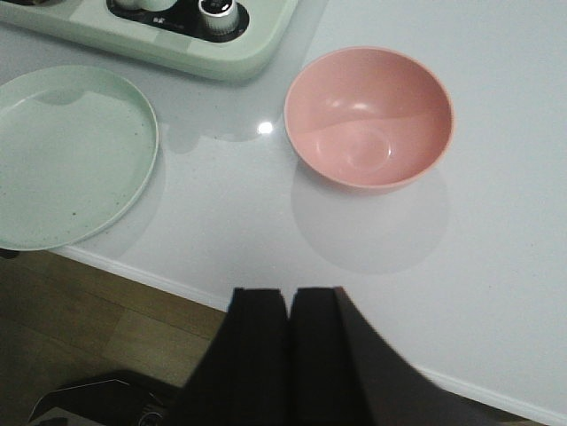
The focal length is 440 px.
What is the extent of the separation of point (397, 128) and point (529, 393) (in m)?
0.231

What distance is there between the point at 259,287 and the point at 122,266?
4.55 inches

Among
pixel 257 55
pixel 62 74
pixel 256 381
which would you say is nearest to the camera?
pixel 256 381

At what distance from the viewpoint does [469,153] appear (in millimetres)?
399

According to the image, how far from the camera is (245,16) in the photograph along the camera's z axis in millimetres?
388

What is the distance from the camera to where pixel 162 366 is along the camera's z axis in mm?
1113

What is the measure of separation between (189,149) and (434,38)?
0.276 m

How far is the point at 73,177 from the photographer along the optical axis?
15.42 inches

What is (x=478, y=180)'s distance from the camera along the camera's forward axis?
389mm

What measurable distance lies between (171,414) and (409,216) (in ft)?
1.092

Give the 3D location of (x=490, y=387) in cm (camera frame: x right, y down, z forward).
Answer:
(15.4, 13.5, 32.3)

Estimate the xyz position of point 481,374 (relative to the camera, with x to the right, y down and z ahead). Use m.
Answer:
(0.149, 0.128, 0.327)

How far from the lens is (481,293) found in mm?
350

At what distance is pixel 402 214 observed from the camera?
0.378 meters

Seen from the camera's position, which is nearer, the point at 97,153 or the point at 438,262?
the point at 438,262

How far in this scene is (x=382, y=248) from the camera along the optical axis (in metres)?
0.367

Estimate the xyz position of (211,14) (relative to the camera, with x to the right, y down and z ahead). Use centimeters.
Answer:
(-5.8, -15.6, 36.6)

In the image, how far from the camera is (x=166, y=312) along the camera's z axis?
116.4 centimetres

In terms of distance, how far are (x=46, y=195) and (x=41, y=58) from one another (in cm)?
16.4

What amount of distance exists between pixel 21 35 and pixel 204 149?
248 millimetres

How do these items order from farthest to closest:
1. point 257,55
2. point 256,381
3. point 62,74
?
point 62,74 > point 257,55 > point 256,381

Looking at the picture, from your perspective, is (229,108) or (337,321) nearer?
(337,321)
